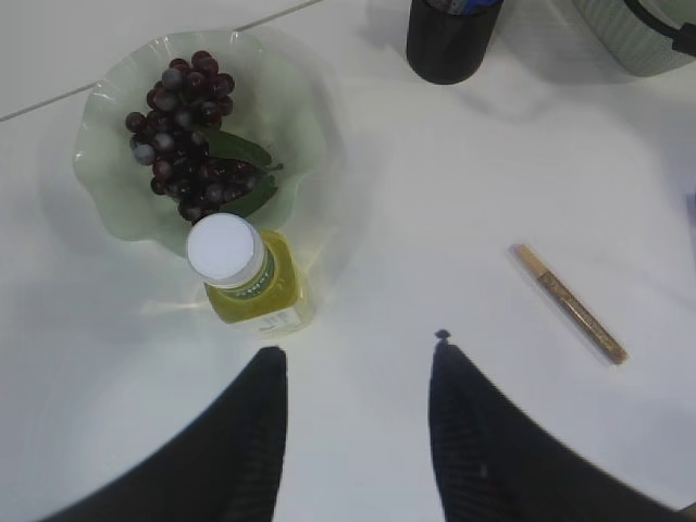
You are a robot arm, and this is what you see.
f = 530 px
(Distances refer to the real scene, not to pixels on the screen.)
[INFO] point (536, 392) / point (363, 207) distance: 22.5 cm
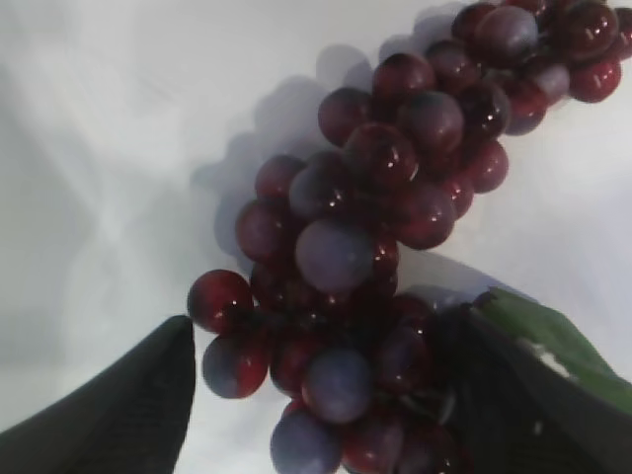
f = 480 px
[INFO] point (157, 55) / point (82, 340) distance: 10.0 cm
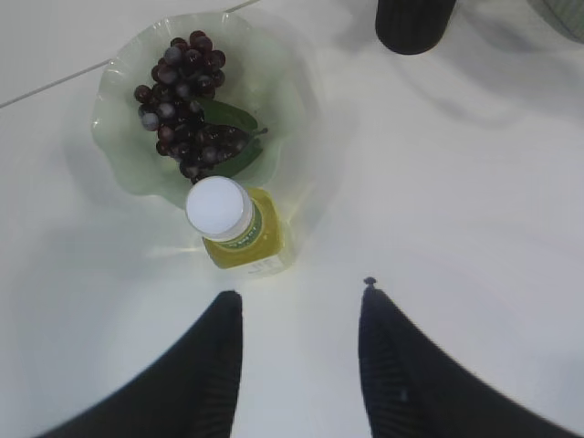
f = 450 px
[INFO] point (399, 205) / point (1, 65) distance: 51.4 cm
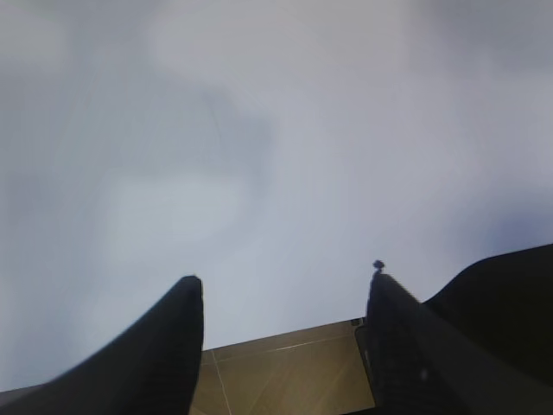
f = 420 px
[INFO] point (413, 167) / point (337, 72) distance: 8.5 cm
